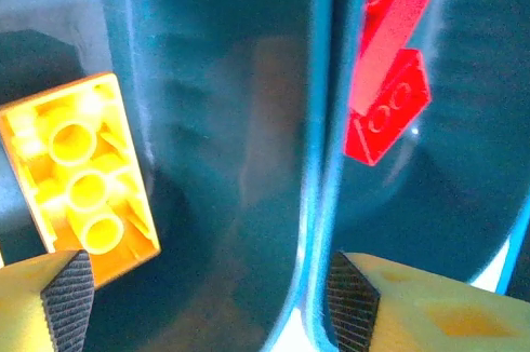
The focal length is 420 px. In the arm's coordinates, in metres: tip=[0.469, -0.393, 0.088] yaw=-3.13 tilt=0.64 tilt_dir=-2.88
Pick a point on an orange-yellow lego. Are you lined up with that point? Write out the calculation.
Orange-yellow lego: at (66, 134)
Going straight down, the gripper lands at: (126, 194)
Offset right in the image ≈ -0.015 m
Offset up in the image ≈ 0.022 m
Image right, in the arm's axes = (cos(yaw), sin(yaw)) = (cos(-3.13), sin(-3.13)) = (-1.000, -0.012)
Image up, in the arm's axes = (-sin(yaw), cos(yaw)) = (0.012, -1.000)
Move = offset right × image right + offset up × image up = -0.015 × (-1.000, -0.012) + 0.022 × (0.012, -1.000) = (0.015, -0.022) m
Goal = tip + move = (0.469, -0.393) + (0.015, -0.022) = (0.484, -0.415) m
Length of the move = √(0.015² + (-0.022)²) = 0.027 m
Lined up (within 0.02 m)? 0.027 ≥ 0.02, so no
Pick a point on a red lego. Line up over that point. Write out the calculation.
Red lego: at (402, 99)
Going straight down, the gripper lands at: (126, 194)
Offset right in the image ≈ 0.138 m
Offset up in the image ≈ 0.008 m
Image right, in the arm's axes = (cos(yaw), sin(yaw)) = (cos(-3.13), sin(-3.13)) = (-1.000, -0.012)
Image up, in the arm's axes = (-sin(yaw), cos(yaw)) = (0.012, -1.000)
Move = offset right × image right + offset up × image up = 0.138 × (-1.000, -0.012) + 0.008 × (0.012, -1.000) = (-0.138, -0.010) m
Goal = tip + move = (0.469, -0.393) + (-0.138, -0.010) = (0.331, -0.403) m
Length of the move = √((-0.138)² + (-0.010)²) = 0.138 m
Already lined up (within 0.02 m)? 0.138 ≥ 0.02, so no
